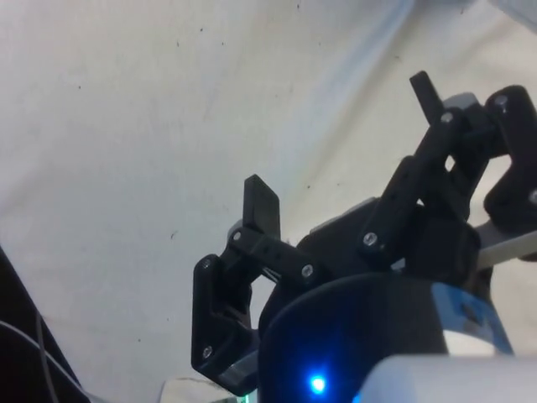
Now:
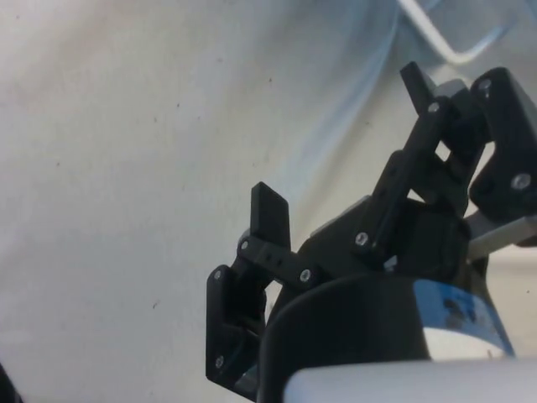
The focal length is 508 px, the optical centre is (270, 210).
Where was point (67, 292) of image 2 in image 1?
[86, 217]
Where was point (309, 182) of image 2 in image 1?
[331, 118]
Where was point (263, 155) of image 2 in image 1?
[287, 87]
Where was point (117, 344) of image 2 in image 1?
[134, 271]
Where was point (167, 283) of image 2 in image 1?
[184, 214]
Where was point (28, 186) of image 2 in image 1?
[49, 108]
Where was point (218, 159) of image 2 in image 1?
[240, 89]
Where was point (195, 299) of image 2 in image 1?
[211, 231]
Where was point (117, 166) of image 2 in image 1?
[137, 91]
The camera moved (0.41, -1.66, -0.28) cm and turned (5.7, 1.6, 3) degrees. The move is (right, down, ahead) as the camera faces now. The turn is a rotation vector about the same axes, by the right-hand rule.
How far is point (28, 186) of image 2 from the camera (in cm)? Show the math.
Match in image 1: (49, 108)
Lens distortion: small
With the camera's turn undone = (49, 108) rotated by (-5.7, -1.6, -3) degrees = (31, 171)
Parallax in y = 171 - 186 = -15 px
Pixels from centre = 171 - 210 = -39 px
Depth = (focal length * move down - pixels from centre * move ahead) / parallax = (508 * (-1.66) - (-39) * (-0.28)) / (-15) = (-843.28 - 10.92) / (-15) = -854.2 / (-15) = 56.9 cm
